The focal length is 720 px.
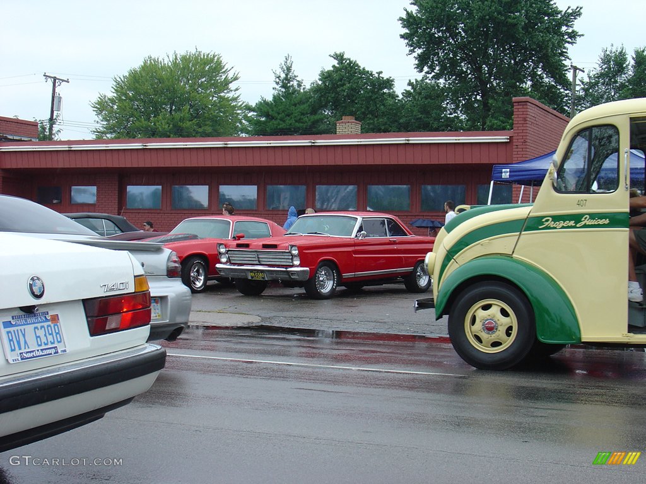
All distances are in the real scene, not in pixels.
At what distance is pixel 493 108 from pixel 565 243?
42.9m

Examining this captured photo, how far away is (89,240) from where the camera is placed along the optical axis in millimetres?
4988

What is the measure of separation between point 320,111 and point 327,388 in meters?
59.2

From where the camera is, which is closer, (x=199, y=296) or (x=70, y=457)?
(x=70, y=457)

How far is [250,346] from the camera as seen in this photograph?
8.55 metres

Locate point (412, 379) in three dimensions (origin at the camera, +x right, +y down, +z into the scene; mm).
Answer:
(829, 1266, 6660)

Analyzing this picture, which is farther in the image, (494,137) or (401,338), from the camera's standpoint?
(494,137)

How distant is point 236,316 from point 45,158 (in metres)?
15.4

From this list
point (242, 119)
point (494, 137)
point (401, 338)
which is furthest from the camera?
point (242, 119)

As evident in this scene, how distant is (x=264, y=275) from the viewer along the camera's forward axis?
13414 mm

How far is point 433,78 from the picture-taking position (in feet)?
173

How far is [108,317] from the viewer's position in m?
3.84

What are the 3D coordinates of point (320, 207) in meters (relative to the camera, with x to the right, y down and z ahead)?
(-0.07, -1.11, 22.89)

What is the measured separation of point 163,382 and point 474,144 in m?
15.1

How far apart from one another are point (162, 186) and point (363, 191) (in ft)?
23.1

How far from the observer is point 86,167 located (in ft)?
78.8

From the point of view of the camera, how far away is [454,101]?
51.7 meters

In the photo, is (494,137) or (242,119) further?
(242,119)

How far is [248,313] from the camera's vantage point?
39.8ft

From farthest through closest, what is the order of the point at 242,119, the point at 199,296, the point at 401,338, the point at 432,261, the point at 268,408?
the point at 242,119, the point at 199,296, the point at 401,338, the point at 432,261, the point at 268,408

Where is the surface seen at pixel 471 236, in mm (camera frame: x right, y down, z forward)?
(1519, -55, 7383)

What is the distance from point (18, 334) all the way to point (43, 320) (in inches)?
6.5

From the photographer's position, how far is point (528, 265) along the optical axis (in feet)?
22.7
